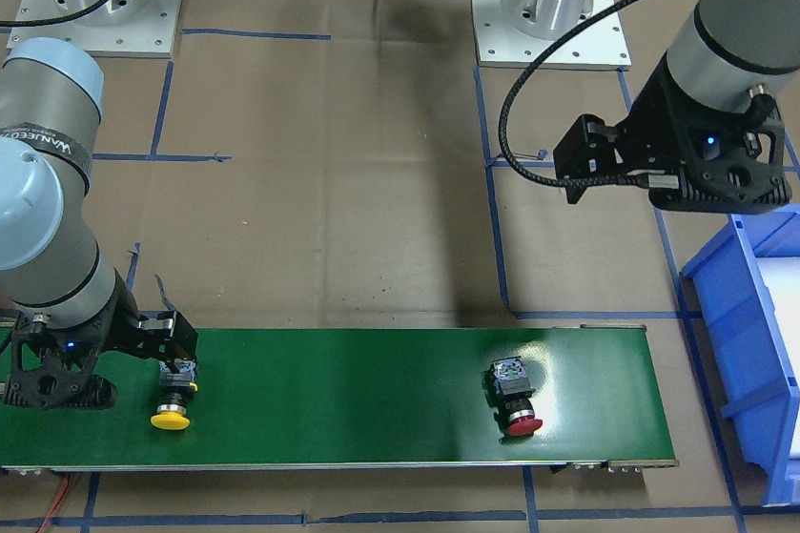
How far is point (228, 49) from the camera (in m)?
1.065
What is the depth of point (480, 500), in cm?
75.4
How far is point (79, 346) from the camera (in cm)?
53.0
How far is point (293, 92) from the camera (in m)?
1.030
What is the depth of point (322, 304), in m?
0.860
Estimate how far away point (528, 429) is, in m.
0.705
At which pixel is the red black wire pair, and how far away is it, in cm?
(67, 479), 73.3 cm
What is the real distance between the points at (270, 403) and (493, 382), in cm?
24.9
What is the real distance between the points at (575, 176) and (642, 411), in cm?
33.8
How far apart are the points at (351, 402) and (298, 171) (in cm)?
35.8
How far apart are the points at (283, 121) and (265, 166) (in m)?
0.084
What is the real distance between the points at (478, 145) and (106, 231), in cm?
54.4
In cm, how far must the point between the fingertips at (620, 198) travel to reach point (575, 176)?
7.1
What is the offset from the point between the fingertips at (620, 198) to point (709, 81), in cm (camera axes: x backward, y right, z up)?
18.5, -1.2, 6.9
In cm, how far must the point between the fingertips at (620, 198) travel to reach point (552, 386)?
25.8
